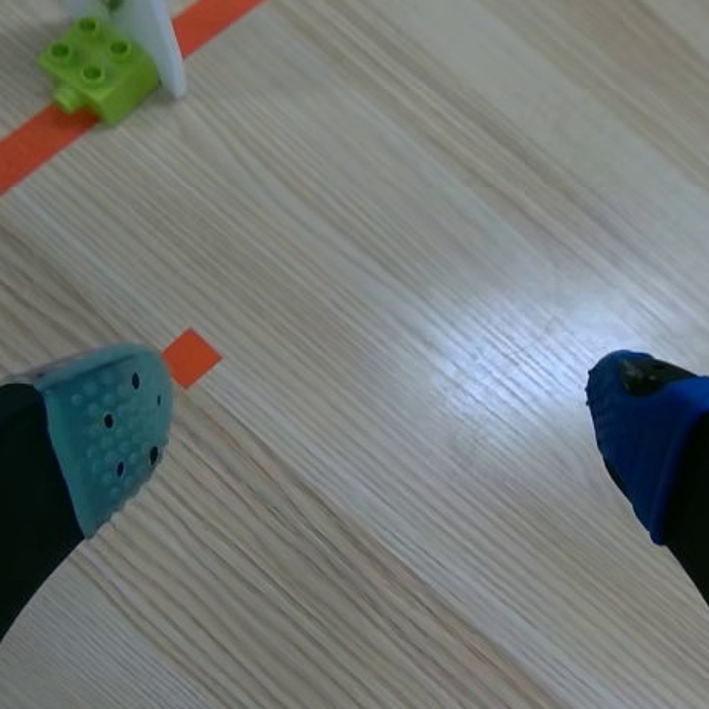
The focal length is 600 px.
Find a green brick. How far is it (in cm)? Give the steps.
Position in the image: (100, 71)
Opposite edges: (60, 108), (127, 40)
Apparent size = √((127 - 60)² + (108 - 40)²) = 95 px
Real size ≈ 4.1 cm
Depth = focal length · real size / apparent size = 600 · 4.1 / 95 = 25.9 cm
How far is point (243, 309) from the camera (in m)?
0.263
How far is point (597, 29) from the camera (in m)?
0.342
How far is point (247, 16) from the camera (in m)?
0.297
